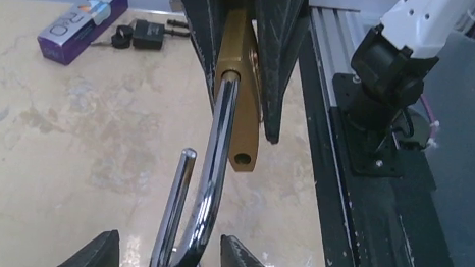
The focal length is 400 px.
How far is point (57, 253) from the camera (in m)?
0.45
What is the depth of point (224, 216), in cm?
49.2
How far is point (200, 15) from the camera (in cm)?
17.4
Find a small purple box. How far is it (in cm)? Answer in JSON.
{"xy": [69, 35], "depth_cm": 60.6}
